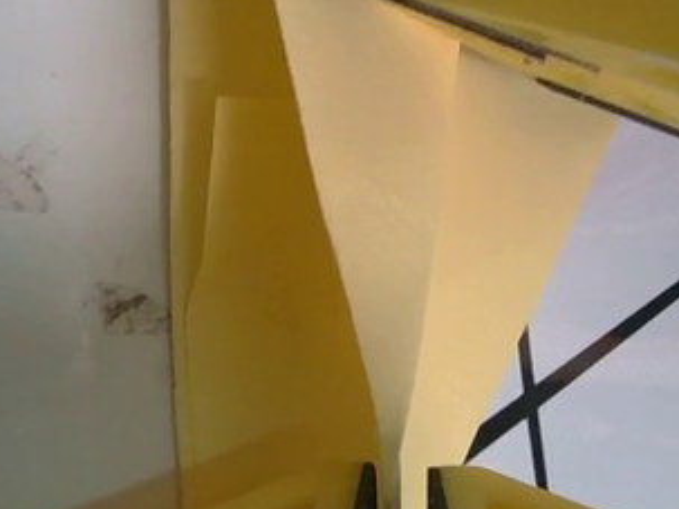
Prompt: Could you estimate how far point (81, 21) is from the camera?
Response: 0.084 m

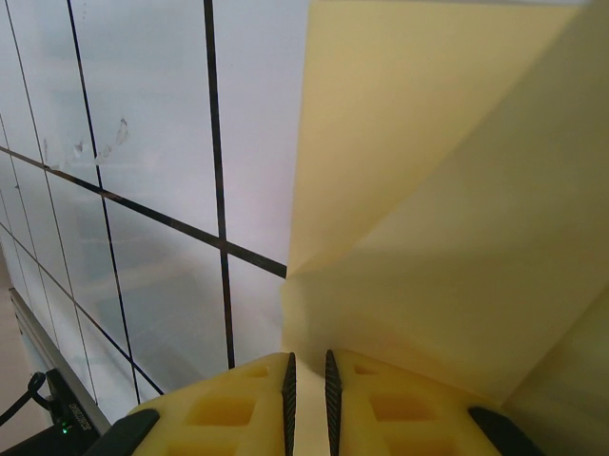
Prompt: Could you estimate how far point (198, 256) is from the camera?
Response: 0.130 m

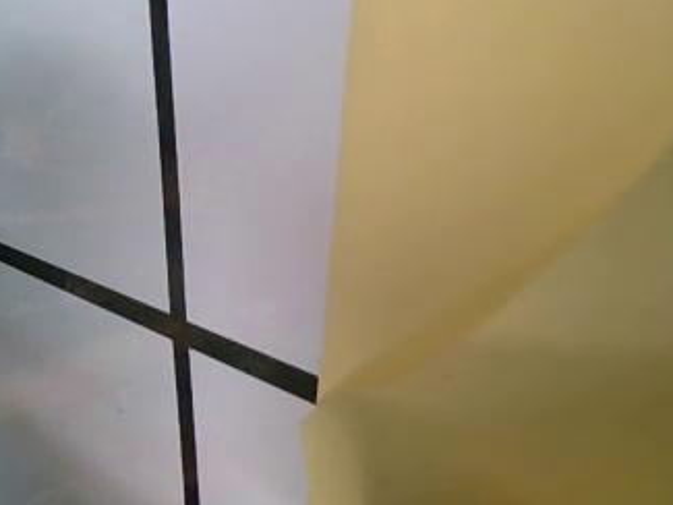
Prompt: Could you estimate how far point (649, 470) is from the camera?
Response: 0.069 m

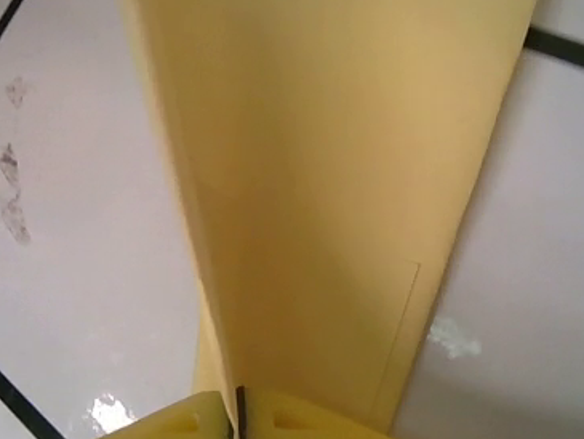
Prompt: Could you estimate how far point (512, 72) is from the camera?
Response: 0.101 m

